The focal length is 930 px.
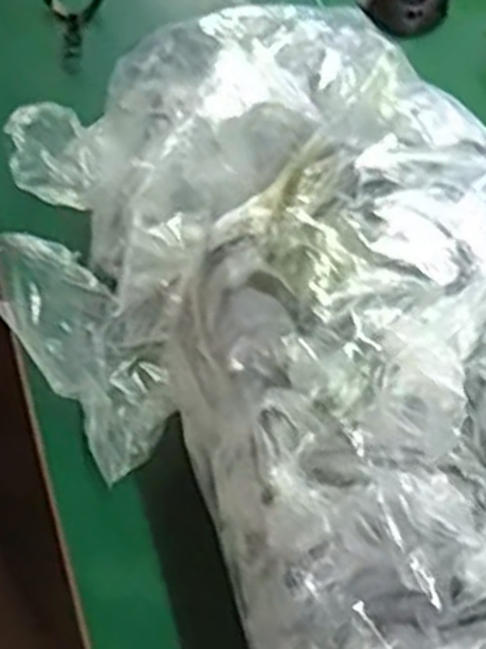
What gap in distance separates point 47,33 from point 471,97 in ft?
1.22

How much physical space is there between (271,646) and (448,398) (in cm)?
14.4

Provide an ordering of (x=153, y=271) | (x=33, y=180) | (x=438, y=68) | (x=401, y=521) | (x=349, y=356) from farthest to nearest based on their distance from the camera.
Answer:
(x=438, y=68) > (x=33, y=180) > (x=153, y=271) > (x=349, y=356) > (x=401, y=521)

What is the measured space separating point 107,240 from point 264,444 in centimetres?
21.9

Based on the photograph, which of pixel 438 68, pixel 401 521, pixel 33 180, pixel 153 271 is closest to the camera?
pixel 401 521

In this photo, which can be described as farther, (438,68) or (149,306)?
(438,68)

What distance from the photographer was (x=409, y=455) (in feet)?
1.20

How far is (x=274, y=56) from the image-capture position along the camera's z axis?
57.2cm

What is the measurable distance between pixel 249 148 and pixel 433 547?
28.3cm

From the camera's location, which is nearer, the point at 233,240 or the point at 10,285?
the point at 233,240

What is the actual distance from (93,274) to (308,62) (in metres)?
0.18

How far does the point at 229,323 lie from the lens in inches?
17.53

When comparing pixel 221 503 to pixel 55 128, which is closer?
pixel 221 503

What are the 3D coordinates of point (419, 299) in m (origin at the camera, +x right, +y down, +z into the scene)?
(0.079, -0.011, 0.410)

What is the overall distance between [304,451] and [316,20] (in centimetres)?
30.8

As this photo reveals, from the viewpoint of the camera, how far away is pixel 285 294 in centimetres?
42.9

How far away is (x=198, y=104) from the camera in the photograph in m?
0.53

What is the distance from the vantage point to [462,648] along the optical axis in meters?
0.37

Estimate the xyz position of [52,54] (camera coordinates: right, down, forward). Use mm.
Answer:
(-149, -214, 763)

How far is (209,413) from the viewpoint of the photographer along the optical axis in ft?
1.49

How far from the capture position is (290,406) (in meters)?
0.41

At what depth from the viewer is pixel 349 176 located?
0.43 metres

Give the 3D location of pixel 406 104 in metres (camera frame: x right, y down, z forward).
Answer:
(0.081, -0.108, 0.455)
